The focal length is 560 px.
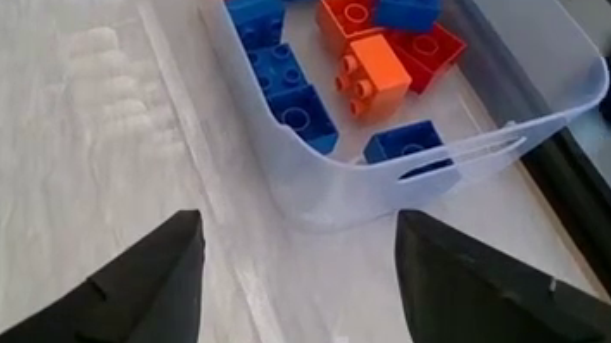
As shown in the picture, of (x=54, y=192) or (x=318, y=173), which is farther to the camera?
(x=54, y=192)

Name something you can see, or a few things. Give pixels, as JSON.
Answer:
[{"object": "clear tray", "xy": [560, 52]}]

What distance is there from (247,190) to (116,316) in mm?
219

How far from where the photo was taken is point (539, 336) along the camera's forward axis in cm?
6.7

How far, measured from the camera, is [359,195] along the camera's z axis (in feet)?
0.797

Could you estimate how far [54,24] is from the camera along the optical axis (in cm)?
31.0

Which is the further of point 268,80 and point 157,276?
point 268,80

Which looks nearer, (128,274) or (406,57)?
(128,274)

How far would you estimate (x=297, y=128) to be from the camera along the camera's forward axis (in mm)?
278

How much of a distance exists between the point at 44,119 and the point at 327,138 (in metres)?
0.148

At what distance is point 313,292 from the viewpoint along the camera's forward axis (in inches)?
10.39

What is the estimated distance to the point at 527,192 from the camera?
0.309m

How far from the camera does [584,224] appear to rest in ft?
0.965

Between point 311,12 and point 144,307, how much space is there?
11.64 inches

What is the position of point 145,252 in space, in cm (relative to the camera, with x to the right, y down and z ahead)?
(-2.4, 1.2, 8.3)

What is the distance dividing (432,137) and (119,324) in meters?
0.239

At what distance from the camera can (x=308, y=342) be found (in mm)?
252

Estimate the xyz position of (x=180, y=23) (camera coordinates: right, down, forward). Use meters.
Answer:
(-0.075, -0.089, 0.325)
